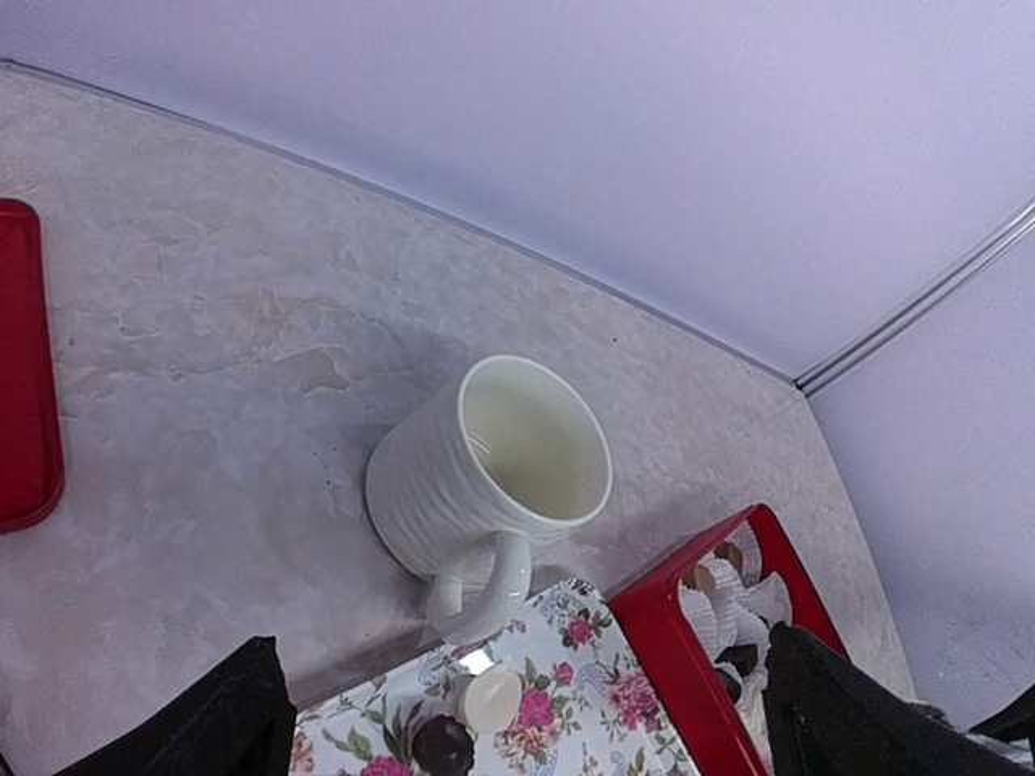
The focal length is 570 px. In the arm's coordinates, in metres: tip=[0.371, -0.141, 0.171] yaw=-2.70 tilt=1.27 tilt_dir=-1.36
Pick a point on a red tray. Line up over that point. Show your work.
Red tray: pixel (29, 432)
Spot straight below the gripper: (286, 734)
Gap right in the image ≈ -0.145 m
Gap up in the image ≈ 0.085 m
Image right, in the arm's axes = (cos(yaw), sin(yaw)) = (cos(-2.70), sin(-2.70)) = (-0.904, -0.427)
Image up, in the arm's axes = (-sin(yaw), cos(yaw)) = (0.427, -0.904)
Move = gap right × image right + gap up × image up = -0.145 × (-0.904, -0.427) + 0.085 × (0.427, -0.904) = (0.167, -0.015) m
Target = tip + move = (0.371, -0.141) + (0.167, -0.015) = (0.538, -0.156) m
Distance to move = √(0.167² + (-0.015)²) = 0.168 m
Lined up already (within 0.02 m)? 0.168 ≥ 0.02, so no
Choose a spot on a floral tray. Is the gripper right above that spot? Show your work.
Floral tray: pixel (591, 718)
Spot straight below the gripper: (286, 734)
Gap right in the image ≈ 0.166 m
Gap up in the image ≈ 0.028 m
Image right, in the arm's axes = (cos(yaw), sin(yaw)) = (cos(-2.70), sin(-2.70)) = (-0.904, -0.427)
Image up, in the arm's axes = (-sin(yaw), cos(yaw)) = (0.427, -0.904)
Move = gap right × image right + gap up × image up = 0.166 × (-0.904, -0.427) + 0.028 × (0.427, -0.904) = (-0.138, -0.096) m
Target = tip + move = (0.371, -0.141) + (-0.138, -0.096) = (0.233, -0.237) m
Distance to move = √((-0.138)² + (-0.096)²) = 0.168 m
Lined up (within 0.02 m)? 0.168 ≥ 0.02, so no
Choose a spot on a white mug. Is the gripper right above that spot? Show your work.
White mug: pixel (443, 484)
Spot straight below the gripper: (286, 734)
Gap right in the image ≈ 0.033 m
Gap up in the image ≈ 0.105 m
Image right, in the arm's axes = (cos(yaw), sin(yaw)) = (cos(-2.70), sin(-2.70)) = (-0.904, -0.427)
Image up, in the arm's axes = (-sin(yaw), cos(yaw)) = (0.427, -0.904)
Move = gap right × image right + gap up × image up = 0.033 × (-0.904, -0.427) + 0.105 × (0.427, -0.904) = (0.015, -0.109) m
Target = tip + move = (0.371, -0.141) + (0.015, -0.109) = (0.386, -0.250) m
Distance to move = √(0.015² + (-0.109)²) = 0.110 m
Lined up (within 0.02 m)? 0.110 ≥ 0.02, so no
